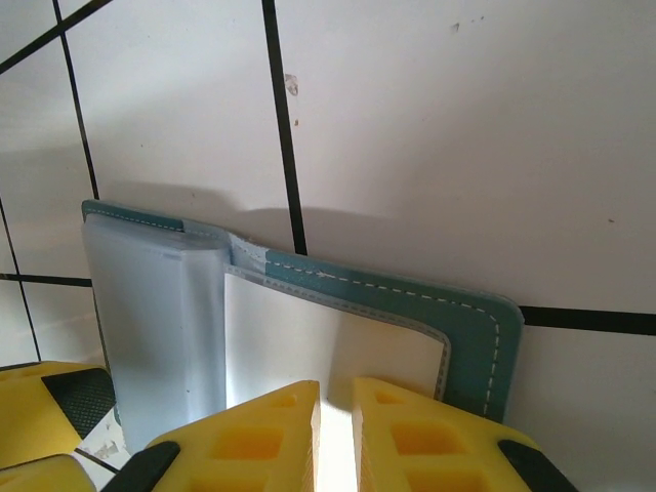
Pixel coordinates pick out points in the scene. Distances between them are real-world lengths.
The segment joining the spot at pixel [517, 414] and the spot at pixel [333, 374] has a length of 4.2 centimeters.
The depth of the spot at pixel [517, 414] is 8.6 centimeters.
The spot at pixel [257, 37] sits 10.3 centimeters from the camera.
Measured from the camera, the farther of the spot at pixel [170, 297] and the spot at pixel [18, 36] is the spot at pixel [18, 36].
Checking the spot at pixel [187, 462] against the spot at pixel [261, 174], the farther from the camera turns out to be the spot at pixel [261, 174].
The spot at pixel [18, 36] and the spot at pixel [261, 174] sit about 14.3 centimeters from each other.
